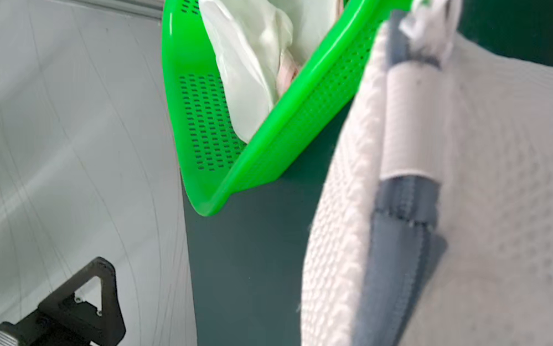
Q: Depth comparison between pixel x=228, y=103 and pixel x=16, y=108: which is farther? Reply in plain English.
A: Pixel x=16, y=108 is the more distant one.
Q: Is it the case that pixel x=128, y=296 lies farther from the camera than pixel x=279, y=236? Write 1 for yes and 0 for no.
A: 1
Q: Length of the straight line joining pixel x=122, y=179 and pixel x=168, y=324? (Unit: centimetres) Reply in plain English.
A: Looks like 29.7 centimeters.
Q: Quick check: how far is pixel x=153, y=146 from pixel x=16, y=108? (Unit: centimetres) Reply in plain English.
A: That's roughly 22.7 centimeters.
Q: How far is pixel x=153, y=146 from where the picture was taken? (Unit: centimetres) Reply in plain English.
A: About 85.1 centimeters from the camera.
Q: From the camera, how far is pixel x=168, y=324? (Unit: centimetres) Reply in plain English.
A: Looks like 81.1 centimeters.
